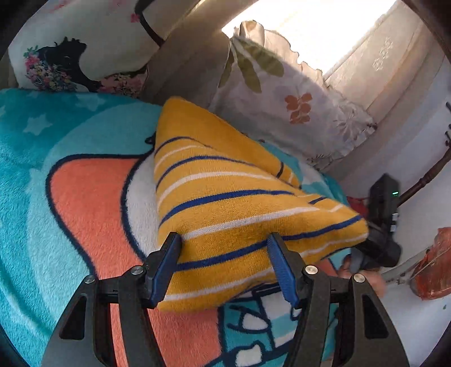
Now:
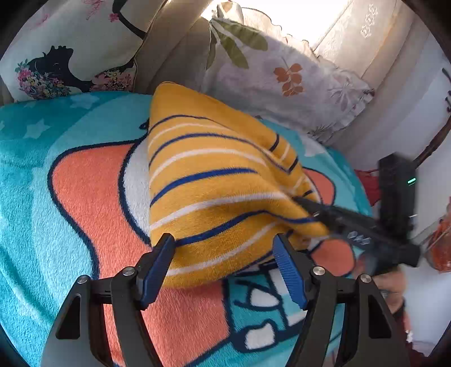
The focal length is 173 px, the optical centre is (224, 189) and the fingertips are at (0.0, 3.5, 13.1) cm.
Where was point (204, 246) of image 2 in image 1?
[208, 272]
